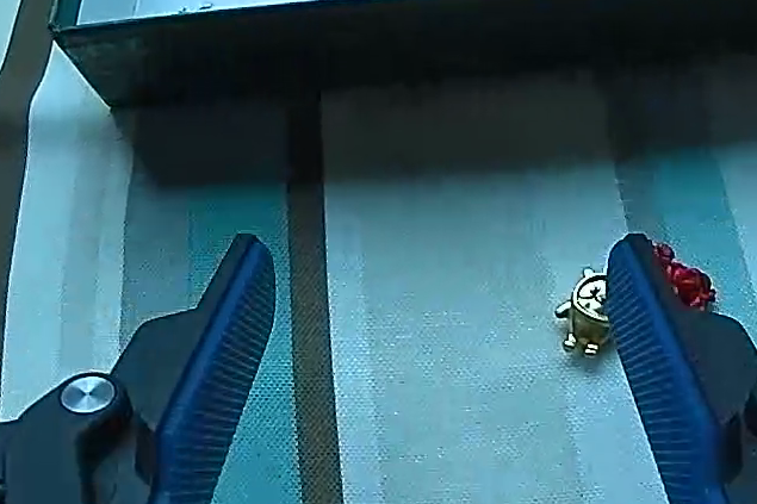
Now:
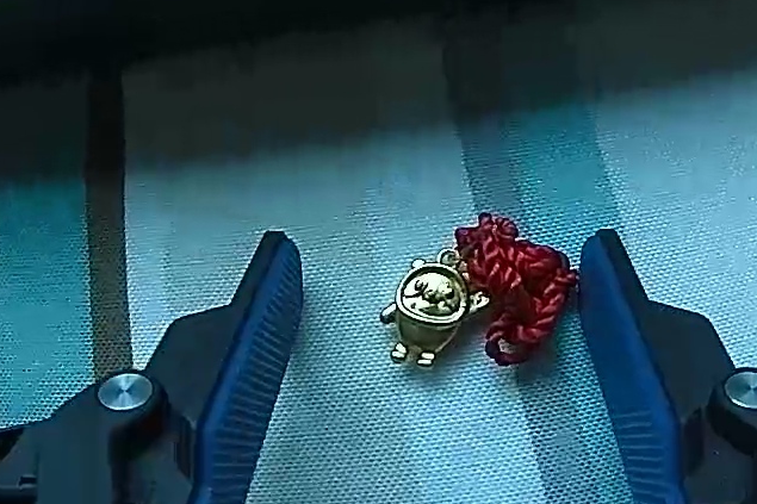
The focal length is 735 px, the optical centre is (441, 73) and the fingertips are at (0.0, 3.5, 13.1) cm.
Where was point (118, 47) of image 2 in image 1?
[307, 75]
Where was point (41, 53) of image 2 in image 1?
[236, 75]
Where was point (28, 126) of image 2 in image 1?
[225, 140]
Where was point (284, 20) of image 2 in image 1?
[471, 66]
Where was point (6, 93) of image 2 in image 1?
[202, 108]
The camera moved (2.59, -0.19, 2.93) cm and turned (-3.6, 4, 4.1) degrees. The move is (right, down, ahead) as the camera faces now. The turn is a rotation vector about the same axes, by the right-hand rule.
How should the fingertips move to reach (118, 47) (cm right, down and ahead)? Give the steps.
In image 1: (307, 75)
Lens distortion: too large to triangulate
Depth ≈ 14.1 cm
Right of the camera ≈ -6.6 cm
Down from the camera ≈ -0.5 cm
From the fingertips = (right, down, depth) − fingertips = (-6.6, -0.5, 14.1) − (0.0, 3.5, 13.1) = (-6.6, -4.0, 1.0) cm
Would the fingertips close on that exact spot? no
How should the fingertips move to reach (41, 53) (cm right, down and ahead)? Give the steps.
In image 1: (236, 75)
Lens distortion: too large to triangulate
Depth ≈ 13.6 cm
Right of the camera ≈ -8.3 cm
Down from the camera ≈ -0.4 cm
From the fingertips = (right, down, depth) − fingertips = (-8.3, -0.4, 13.6) − (0.0, 3.5, 13.1) = (-8.3, -3.9, 0.5) cm
Would the fingertips close on that exact spot? no
